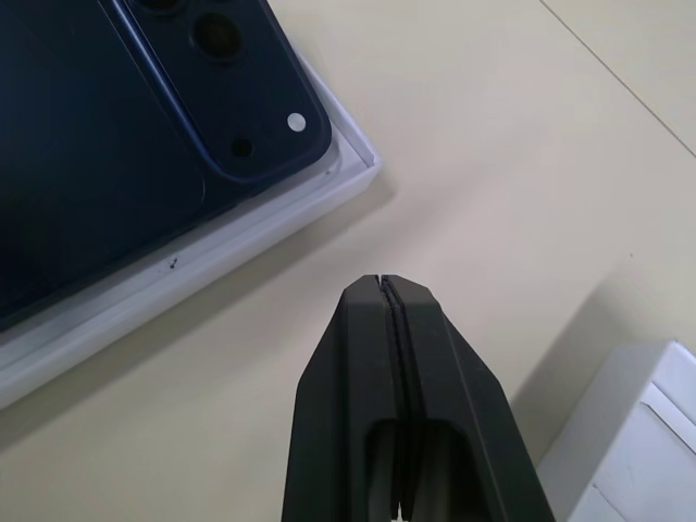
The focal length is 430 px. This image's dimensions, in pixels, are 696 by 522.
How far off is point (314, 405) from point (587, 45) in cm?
23.0

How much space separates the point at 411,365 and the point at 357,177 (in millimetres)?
92

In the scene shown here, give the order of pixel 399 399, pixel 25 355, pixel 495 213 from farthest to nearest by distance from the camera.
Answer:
pixel 495 213 > pixel 25 355 > pixel 399 399

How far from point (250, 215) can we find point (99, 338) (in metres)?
0.055

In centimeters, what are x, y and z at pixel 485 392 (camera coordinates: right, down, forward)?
(2.2, 2.0, 6.7)

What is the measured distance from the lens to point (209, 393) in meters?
0.125

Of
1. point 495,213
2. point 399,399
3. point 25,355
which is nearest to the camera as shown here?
point 399,399

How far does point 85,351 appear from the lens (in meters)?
0.117

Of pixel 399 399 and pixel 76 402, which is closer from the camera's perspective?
pixel 399 399

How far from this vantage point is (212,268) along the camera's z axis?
0.128 metres

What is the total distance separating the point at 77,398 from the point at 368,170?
0.366 feet

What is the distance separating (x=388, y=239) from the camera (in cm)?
15.3

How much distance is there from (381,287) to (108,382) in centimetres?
8.9

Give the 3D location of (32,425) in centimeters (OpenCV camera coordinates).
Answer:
(-8.4, 4.5, 11.5)

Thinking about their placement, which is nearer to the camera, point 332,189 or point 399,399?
point 399,399

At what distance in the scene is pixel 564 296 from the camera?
0.162 m

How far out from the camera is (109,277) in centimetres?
12.2

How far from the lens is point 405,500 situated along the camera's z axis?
0.062 m

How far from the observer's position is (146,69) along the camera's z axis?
0.128 meters

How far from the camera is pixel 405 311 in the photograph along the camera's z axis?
0.240 feet

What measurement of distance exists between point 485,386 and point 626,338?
12.9 centimetres

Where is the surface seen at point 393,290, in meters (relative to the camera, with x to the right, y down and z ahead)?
(0.010, 0.006, 0.082)

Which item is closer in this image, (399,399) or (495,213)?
(399,399)
